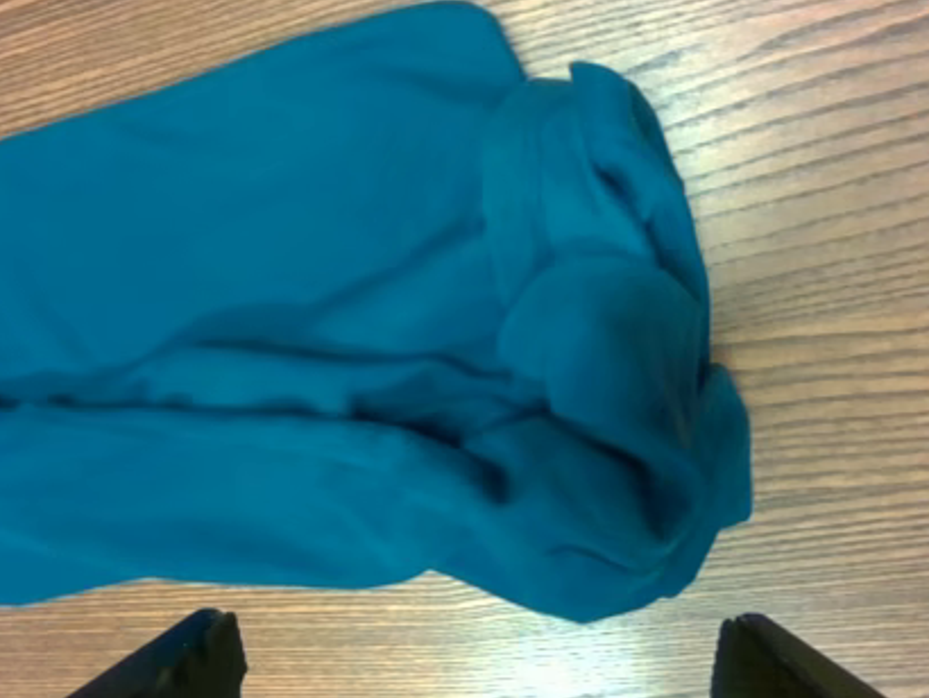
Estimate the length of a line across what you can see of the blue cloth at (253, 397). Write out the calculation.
Actual size ~ 25.0 cm
Edges: (253, 57), (253, 583)
Apparent size = 583 - 57 = 526 px
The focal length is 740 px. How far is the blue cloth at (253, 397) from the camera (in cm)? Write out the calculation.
Distance = focal length * actual size / apparent size = 740 * 25.0 / 526 = 35.2 cm
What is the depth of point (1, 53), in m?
0.364
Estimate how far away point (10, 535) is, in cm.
39.2
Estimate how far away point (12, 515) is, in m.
0.387
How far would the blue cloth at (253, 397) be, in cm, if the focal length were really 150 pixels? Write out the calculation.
Distance = focal length * actual size / apparent size = 150 * 25.0 / 526 = 7.1 cm
